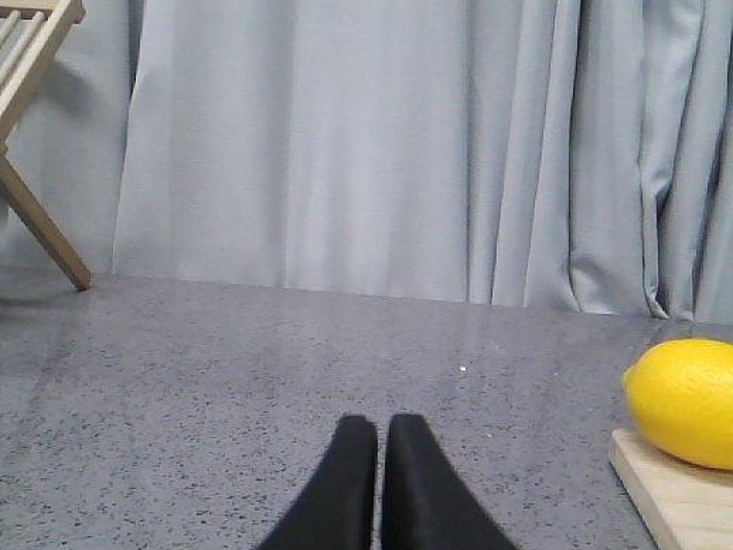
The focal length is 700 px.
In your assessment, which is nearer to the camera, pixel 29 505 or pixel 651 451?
pixel 29 505

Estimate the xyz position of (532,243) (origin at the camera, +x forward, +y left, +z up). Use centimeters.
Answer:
(70.3, -16.9, 3.2)

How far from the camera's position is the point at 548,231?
696 mm

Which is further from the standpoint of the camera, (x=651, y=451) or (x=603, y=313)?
(x=603, y=313)

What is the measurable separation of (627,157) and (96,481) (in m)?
0.54

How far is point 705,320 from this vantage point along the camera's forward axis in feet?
2.34

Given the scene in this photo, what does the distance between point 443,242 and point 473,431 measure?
31.6 centimetres

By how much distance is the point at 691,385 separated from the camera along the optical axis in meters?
0.34

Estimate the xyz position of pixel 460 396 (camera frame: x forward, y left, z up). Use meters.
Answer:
(0.483, -0.065, -0.084)

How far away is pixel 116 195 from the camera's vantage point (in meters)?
0.73

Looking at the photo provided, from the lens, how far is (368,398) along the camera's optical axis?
0.47 meters

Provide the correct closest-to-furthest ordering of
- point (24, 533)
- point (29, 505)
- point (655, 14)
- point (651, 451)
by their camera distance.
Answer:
point (24, 533), point (29, 505), point (651, 451), point (655, 14)

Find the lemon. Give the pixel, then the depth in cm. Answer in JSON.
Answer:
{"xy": [720, 402], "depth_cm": 33.4}

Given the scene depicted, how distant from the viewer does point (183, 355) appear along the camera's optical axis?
0.52m

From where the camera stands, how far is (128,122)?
0.71 m

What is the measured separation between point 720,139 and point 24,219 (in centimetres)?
63.3

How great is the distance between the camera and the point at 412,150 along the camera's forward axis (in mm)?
698

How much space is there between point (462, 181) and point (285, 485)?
42.9cm
